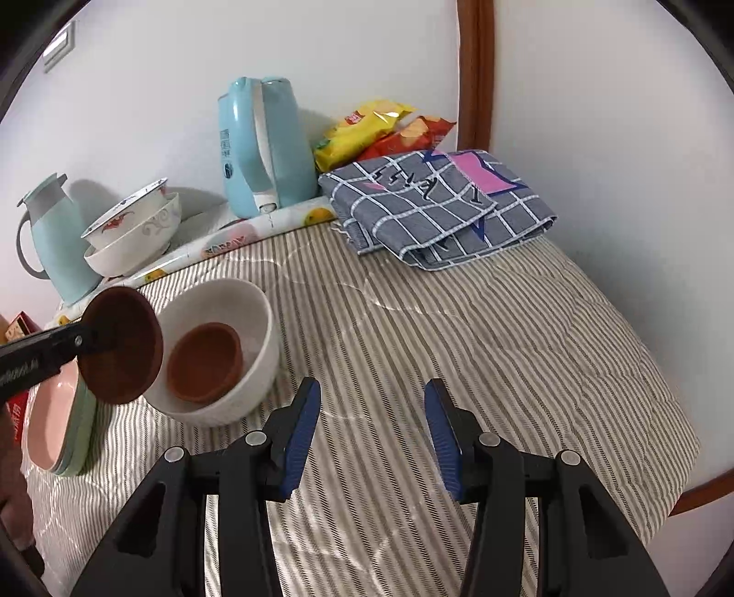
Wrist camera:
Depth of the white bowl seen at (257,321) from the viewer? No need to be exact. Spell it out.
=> two hundred eleven millimetres
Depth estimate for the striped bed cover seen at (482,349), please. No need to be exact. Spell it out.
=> two hundred twenty-eight millimetres
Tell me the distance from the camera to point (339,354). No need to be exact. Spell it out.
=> two hundred thirty-two millimetres
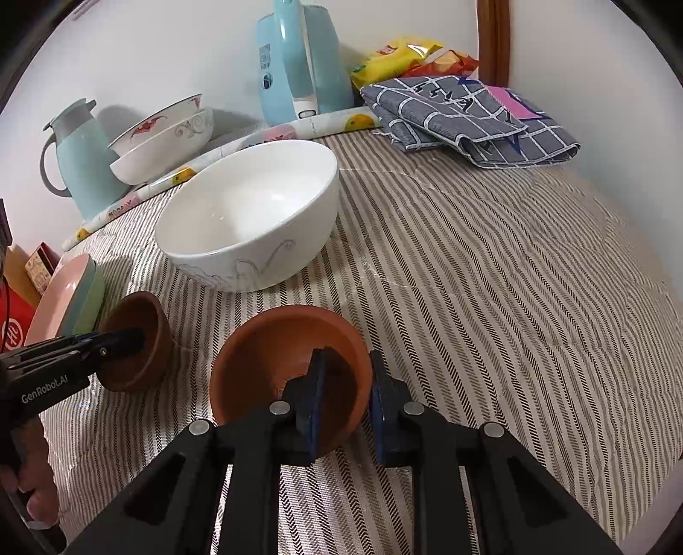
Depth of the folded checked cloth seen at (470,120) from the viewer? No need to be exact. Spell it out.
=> two hundred twenty-one millimetres
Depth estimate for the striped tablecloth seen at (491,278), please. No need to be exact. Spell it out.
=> one hundred fifty-two millimetres
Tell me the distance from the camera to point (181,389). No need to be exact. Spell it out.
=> one hundred twenty-nine millimetres
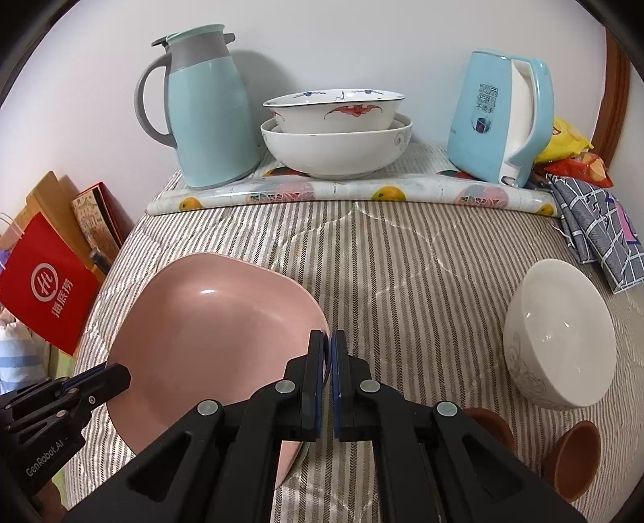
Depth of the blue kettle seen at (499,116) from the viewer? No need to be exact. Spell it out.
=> two hundred twelve millimetres
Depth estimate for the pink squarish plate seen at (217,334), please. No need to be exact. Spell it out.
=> one hundred sixty millimetres
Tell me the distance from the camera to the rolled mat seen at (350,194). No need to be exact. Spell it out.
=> two hundred sixty-four millimetres
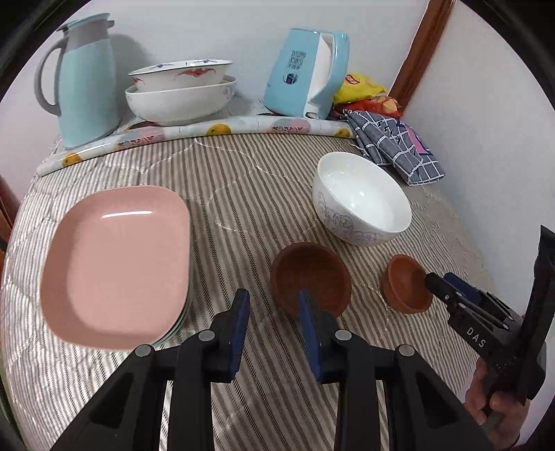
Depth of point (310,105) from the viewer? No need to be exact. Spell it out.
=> three hundred forty-one millimetres
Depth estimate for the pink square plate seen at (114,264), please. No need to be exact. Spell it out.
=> one hundred forty-nine millimetres
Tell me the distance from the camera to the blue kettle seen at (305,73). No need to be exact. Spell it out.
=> two hundred ninety-six millimetres
